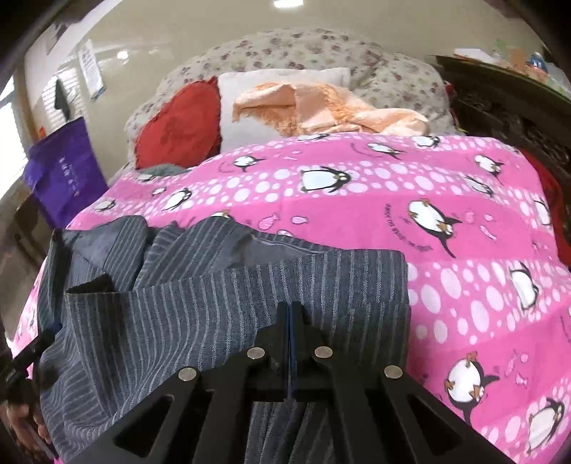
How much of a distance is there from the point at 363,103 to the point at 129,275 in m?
0.544

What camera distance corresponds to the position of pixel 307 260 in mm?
125

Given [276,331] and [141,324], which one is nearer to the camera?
[276,331]

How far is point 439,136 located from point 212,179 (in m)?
0.370

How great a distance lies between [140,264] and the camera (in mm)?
172

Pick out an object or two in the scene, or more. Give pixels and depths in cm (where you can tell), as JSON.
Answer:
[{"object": "floral cushion", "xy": [393, 75]}, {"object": "peach fringed cloth", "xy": [321, 107], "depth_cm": 41.8}, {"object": "white pillow", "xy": [251, 129], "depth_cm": 50.4}]

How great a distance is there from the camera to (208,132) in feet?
1.899

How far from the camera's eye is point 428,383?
9.5cm

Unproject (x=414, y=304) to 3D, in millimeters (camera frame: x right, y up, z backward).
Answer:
(82, -34, -122)

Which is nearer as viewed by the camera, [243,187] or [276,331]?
[276,331]

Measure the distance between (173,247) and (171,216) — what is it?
8.3 cm

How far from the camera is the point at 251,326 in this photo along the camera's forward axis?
118 mm

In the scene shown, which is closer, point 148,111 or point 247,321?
point 247,321

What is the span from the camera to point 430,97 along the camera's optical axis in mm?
475

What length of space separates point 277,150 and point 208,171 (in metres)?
0.105

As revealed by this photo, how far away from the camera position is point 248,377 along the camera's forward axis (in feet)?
0.213

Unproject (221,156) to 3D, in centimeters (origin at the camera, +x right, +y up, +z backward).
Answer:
(-11.2, 16.0, -33.2)

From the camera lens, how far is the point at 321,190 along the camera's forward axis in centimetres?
19.7
